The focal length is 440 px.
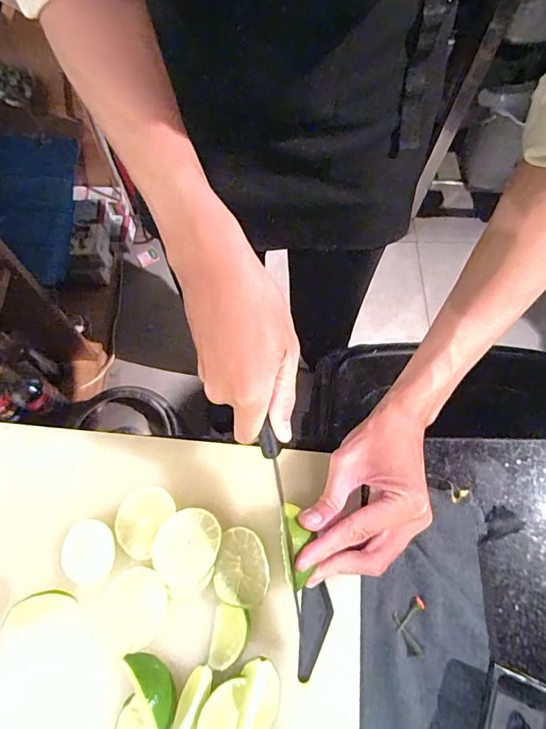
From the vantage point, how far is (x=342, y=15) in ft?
1.23

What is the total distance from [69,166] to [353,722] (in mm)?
1075

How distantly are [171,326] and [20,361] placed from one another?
0.45m

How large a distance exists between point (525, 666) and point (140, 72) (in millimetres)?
499

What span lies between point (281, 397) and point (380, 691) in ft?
0.74

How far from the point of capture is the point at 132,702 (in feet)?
0.98

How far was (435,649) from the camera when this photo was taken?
327mm

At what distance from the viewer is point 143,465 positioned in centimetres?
37.0

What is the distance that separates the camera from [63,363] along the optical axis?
1077mm

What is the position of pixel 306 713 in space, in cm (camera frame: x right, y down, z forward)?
(2.4, 24.6, 30.7)

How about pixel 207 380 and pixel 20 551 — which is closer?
pixel 207 380

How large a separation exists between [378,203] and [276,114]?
201 mm

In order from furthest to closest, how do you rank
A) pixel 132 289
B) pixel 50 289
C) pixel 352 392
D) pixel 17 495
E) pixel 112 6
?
1. pixel 132 289
2. pixel 50 289
3. pixel 352 392
4. pixel 17 495
5. pixel 112 6

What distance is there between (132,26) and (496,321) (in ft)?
1.07

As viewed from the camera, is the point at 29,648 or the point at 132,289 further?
the point at 132,289

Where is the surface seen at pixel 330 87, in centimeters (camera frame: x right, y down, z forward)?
(5.6, -27.0, 42.5)

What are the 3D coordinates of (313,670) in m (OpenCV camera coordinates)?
(0.029, 0.225, 0.320)

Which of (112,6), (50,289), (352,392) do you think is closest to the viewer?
(112,6)

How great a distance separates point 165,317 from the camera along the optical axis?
4.232ft

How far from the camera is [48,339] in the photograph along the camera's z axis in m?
1.02

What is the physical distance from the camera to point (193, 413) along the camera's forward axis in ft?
3.80

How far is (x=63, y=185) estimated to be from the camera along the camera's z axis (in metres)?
0.93

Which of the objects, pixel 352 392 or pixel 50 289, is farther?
pixel 50 289
